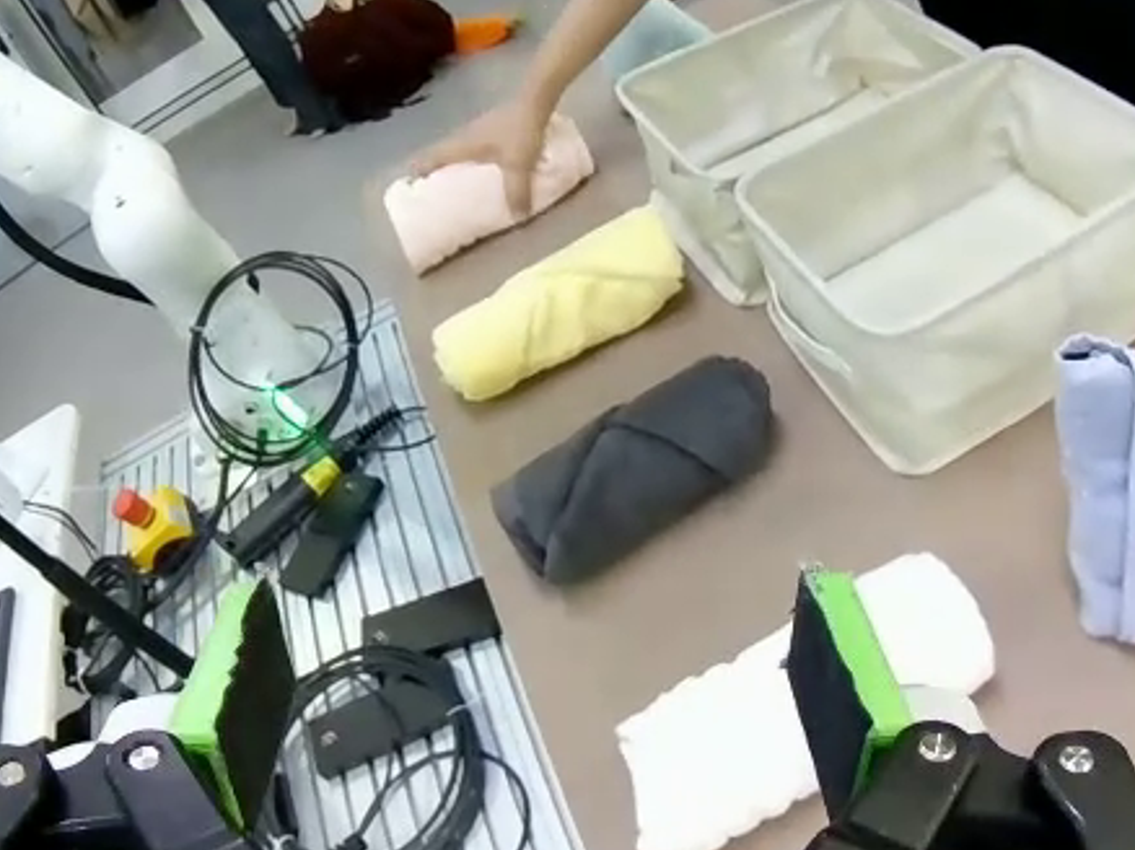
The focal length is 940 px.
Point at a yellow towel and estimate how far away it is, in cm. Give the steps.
Position in the image: (618, 273)
Edge pixels: (443, 375), (676, 244)
Apparent span = sqrt((676 - 443)**2 + (375 - 244)**2) = 267 px
Actual span ~ 22.2 cm
Depth = focal length * actual span / apparent span = 940 * 22.2 / 267 = 78.2 cm
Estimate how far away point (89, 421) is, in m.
2.845
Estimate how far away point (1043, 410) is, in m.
0.592
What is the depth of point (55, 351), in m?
3.354
